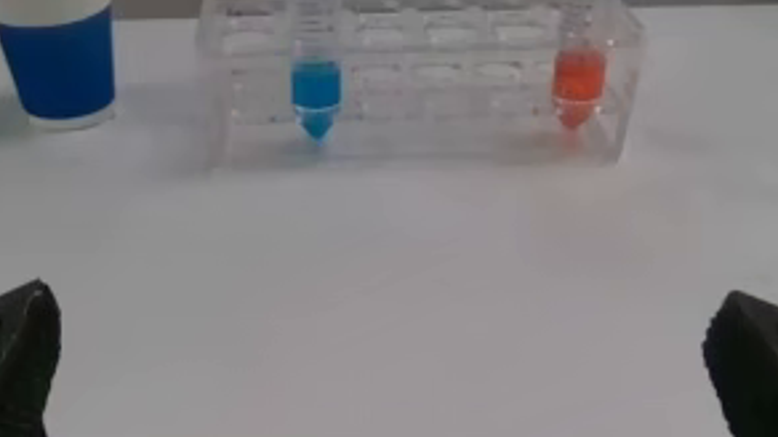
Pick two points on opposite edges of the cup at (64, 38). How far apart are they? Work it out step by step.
Real span ≈ 6.3 cm
Endpoints: (0, 40), (109, 37)
Span in pixels = sqrt((109 - 0)^2 + (40 - 37)^2) = 109 px
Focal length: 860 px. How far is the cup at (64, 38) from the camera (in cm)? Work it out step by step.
Depth = focal length * real span / span in pixels = 860 * 6.3 / 109 = 49.7 cm
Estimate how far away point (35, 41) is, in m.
0.50
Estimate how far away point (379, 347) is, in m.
0.37
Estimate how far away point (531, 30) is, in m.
0.49
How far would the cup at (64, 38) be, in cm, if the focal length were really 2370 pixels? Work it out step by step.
Depth = focal length * real span / span in pixels = 2370 * 6.3 / 109 = 137.0 cm
